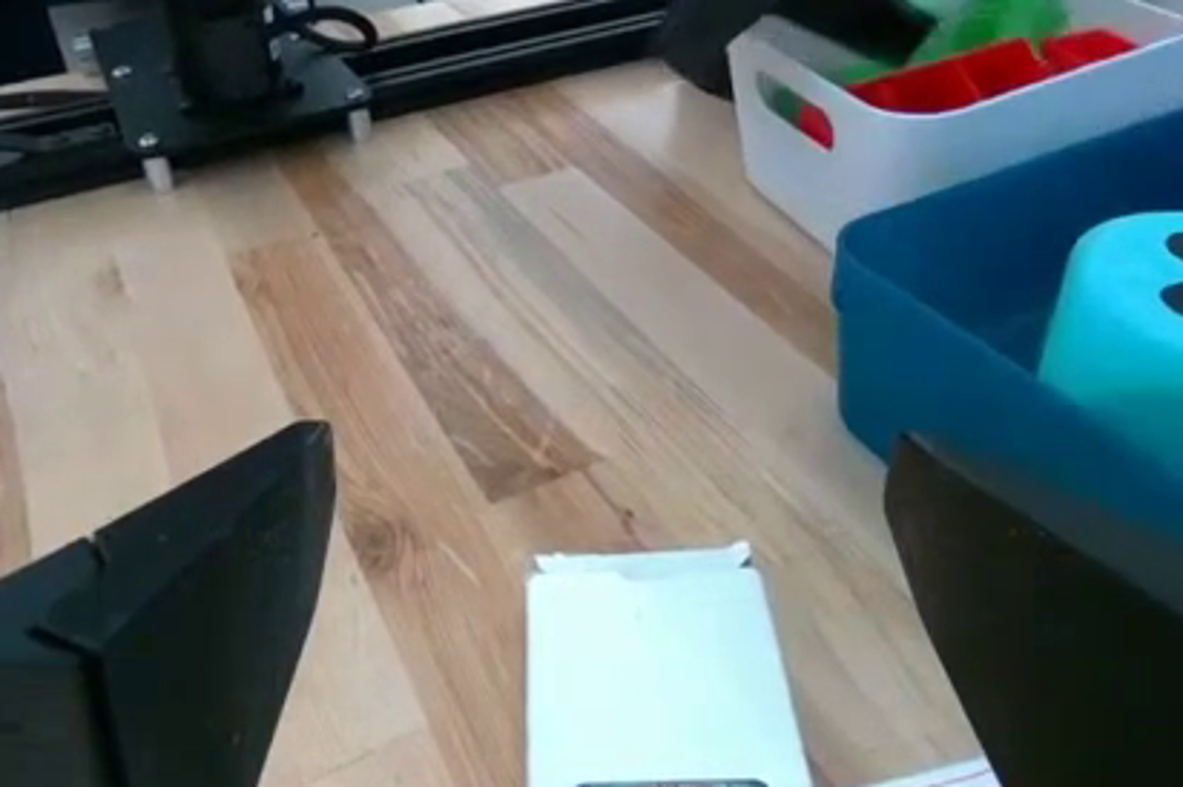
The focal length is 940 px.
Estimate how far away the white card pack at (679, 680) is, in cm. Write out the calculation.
Physical size ≈ 6.1 cm
Edges: (526, 680), (788, 680)
Size in pixels = 788 - 526 = 262 px
Distance from the camera = focal length * physical size / size in pixels = 940 * 6.1 / 262 = 21.9 cm
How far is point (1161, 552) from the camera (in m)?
0.073
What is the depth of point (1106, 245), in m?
0.245
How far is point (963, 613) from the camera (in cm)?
9.1
